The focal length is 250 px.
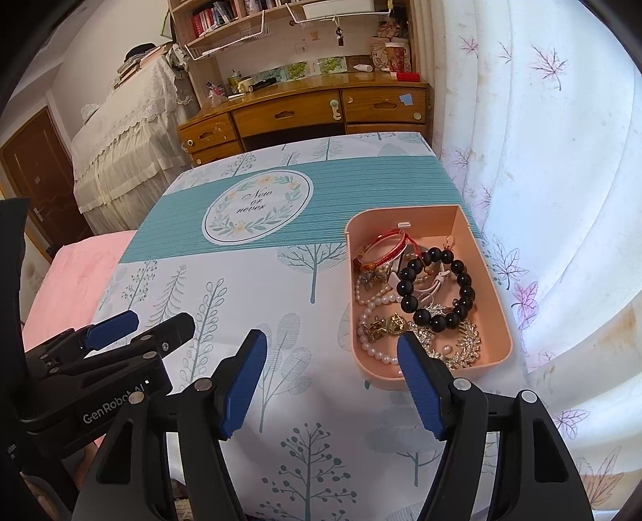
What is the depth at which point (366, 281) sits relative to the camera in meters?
0.25

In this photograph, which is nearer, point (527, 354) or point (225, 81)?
point (527, 354)

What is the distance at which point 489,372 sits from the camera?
18.0cm

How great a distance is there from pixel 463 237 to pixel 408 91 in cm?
83.8

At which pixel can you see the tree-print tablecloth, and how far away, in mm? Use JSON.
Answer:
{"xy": [257, 281], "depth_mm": 288}

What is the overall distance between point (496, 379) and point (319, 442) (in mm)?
168

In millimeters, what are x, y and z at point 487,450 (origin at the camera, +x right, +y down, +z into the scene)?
(133, 150, 137)

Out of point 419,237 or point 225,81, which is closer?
point 419,237

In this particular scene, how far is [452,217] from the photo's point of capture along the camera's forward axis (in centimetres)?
25.8

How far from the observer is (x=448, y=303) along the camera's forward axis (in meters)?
0.23

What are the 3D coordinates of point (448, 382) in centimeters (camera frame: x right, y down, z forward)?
(4.2, 3.8, 7.4)

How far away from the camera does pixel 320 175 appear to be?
1.363 feet

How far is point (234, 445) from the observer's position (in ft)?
0.57

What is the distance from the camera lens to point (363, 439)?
16.8 cm

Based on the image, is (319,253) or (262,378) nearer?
(262,378)

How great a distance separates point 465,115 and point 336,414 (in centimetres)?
68.9

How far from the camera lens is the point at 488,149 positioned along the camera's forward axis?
39.5cm

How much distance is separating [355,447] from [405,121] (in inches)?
41.54
